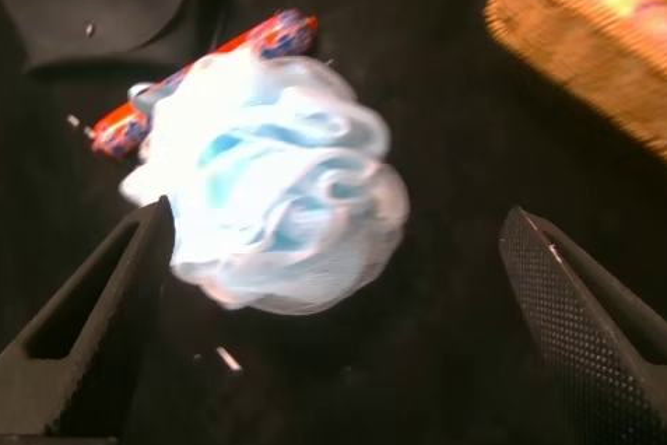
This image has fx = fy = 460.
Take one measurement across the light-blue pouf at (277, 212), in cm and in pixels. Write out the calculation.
Real size ≈ 13.6 cm
Opposite edges: (208, 54), (320, 310)
Size in the image = √((320 − 208)² + (310 − 54)²) = 279 px
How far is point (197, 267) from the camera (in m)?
0.196
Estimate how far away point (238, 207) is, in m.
0.198
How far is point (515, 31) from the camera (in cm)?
25.6
